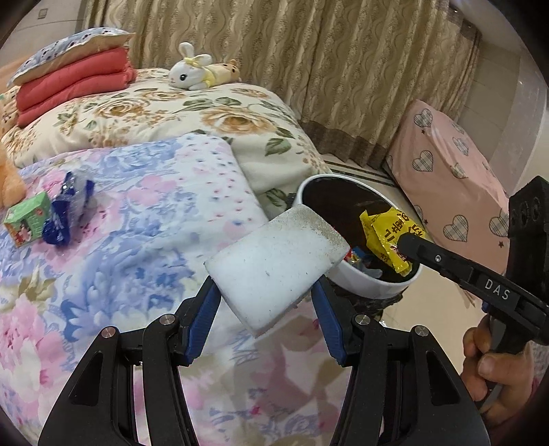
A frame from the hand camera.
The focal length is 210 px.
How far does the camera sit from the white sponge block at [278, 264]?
4.3 in

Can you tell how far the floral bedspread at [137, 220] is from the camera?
8.7 in

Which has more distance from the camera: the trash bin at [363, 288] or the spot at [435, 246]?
The trash bin at [363, 288]

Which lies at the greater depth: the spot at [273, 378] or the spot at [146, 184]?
The spot at [146, 184]

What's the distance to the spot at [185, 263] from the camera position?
7.8 in

